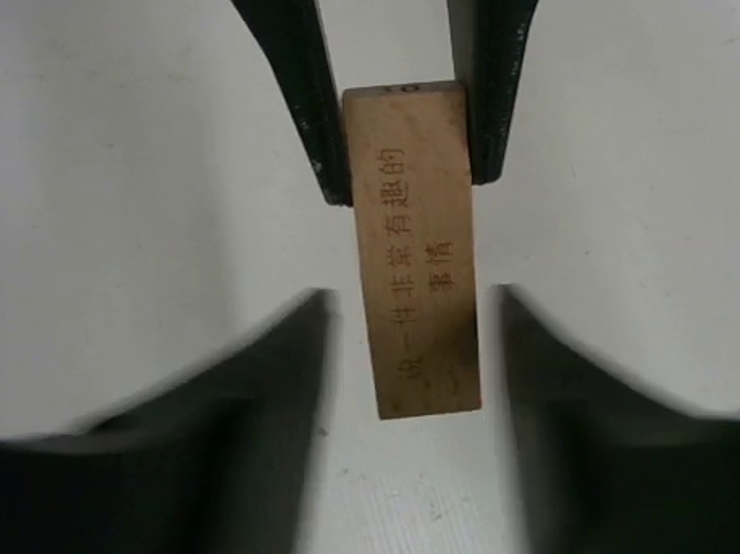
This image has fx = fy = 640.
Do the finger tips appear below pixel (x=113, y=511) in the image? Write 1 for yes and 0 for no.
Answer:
0
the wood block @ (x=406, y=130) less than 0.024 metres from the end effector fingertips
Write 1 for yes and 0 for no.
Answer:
0
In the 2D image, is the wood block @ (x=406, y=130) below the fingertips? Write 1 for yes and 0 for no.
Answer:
0
